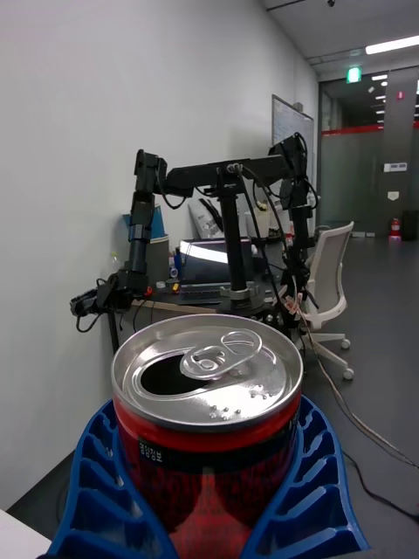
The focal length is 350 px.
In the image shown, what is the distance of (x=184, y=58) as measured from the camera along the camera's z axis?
2.15 meters

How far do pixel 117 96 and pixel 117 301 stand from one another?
1.43 m

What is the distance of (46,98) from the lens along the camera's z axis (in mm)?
1330

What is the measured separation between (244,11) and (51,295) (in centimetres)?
297.7

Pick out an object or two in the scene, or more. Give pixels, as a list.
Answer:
- aluminum can [208, 410]

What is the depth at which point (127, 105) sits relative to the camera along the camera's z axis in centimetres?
172.8

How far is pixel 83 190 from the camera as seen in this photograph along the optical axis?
1.53m

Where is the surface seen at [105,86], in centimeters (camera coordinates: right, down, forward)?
(-47.3, -91.9, 158.9)

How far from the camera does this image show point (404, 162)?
5496 millimetres

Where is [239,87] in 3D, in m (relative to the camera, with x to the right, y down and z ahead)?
(0.289, -1.678, 2.934)

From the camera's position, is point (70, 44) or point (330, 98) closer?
point (70, 44)

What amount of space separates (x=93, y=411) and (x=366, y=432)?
4.465 feet

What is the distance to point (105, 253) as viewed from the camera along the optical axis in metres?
1.68

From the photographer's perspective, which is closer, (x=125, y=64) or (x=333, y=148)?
(x=125, y=64)

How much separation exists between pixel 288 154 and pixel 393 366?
2.07m

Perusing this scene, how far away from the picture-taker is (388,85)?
209.88 inches

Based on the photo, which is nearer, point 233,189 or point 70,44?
point 233,189

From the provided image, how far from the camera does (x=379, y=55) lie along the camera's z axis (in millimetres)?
4865
